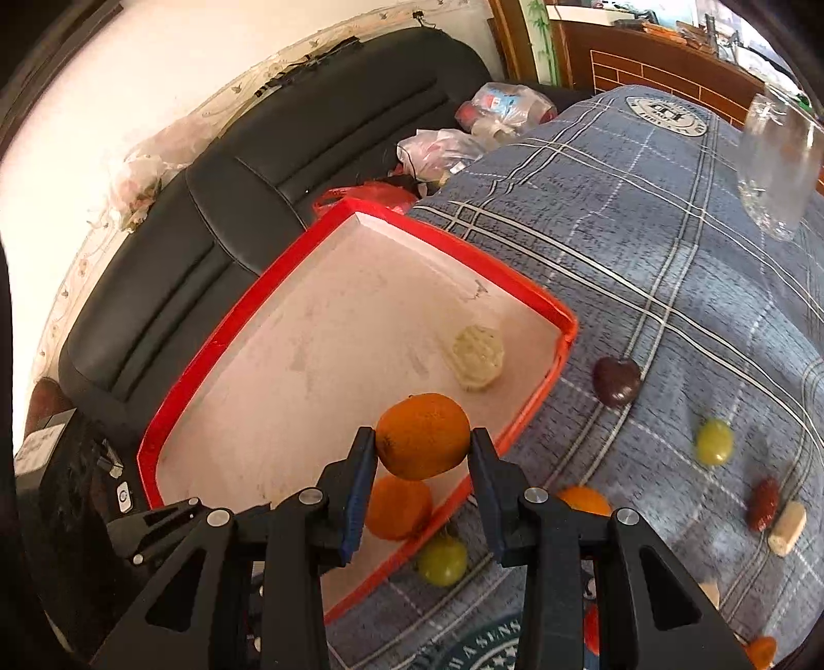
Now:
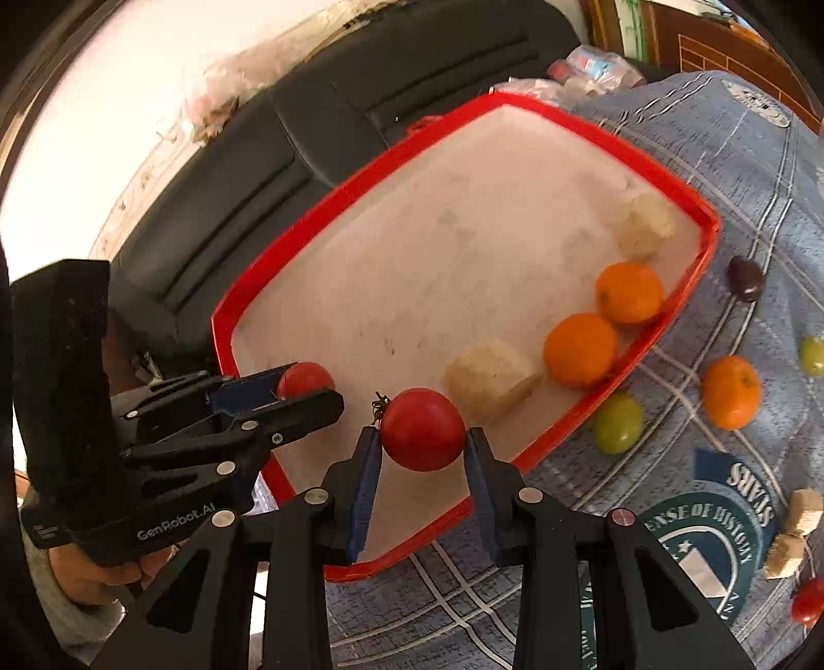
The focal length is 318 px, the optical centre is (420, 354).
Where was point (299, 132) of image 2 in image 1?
[216, 216]
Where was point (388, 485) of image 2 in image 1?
hidden
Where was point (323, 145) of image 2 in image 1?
[239, 227]
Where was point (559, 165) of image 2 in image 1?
[406, 278]
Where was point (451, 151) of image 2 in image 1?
[306, 277]
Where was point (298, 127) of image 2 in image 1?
[215, 210]
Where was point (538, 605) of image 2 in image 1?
on the gripper
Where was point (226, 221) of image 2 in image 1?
[159, 310]
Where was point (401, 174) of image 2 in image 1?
[263, 311]
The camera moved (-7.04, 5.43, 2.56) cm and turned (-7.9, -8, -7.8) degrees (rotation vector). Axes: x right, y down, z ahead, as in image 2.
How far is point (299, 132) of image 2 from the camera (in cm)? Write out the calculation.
Same point in image 1: (216, 216)
Lens distortion: too large to triangulate
Depth ≈ 60.8 cm
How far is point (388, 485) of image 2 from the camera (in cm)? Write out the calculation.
Same point in image 1: hidden, so can't triangulate
Depth ≈ 15.1 cm
